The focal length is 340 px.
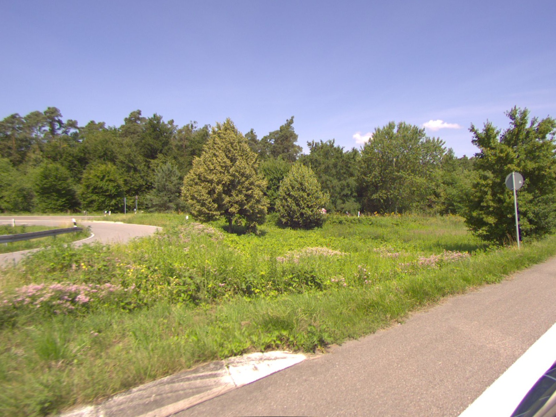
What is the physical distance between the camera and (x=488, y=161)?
1704cm

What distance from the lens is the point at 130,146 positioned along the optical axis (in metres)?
64.8

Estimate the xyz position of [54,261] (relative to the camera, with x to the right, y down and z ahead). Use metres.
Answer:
(-3.94, 0.90, 6.07)

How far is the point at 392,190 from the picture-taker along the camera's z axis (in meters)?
51.4

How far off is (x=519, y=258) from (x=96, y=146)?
69950mm

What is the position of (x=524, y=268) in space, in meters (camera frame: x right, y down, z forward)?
(6.01, 1.40, 8.45)

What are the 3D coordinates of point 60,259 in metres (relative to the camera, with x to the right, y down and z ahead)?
(-3.86, 0.88, 6.12)

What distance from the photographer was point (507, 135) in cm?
1729

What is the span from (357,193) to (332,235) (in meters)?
31.5

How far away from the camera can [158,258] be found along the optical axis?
664 centimetres

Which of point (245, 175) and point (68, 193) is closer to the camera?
point (245, 175)

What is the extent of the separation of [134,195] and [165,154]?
11.0 m

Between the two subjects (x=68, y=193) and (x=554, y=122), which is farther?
(x=68, y=193)

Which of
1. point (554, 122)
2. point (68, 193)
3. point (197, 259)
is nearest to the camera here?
point (197, 259)

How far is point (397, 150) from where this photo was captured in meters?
50.3

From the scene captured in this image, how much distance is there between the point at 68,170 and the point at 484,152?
6712 centimetres

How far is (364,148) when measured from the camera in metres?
60.5

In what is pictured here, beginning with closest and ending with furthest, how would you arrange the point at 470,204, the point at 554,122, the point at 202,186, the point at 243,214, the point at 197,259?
the point at 197,259 → the point at 554,122 → the point at 470,204 → the point at 202,186 → the point at 243,214

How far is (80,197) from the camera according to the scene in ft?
181

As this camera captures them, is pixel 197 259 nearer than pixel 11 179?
Yes

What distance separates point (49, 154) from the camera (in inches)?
2915

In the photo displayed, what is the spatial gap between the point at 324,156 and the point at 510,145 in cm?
3883

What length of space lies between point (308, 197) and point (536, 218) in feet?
68.8
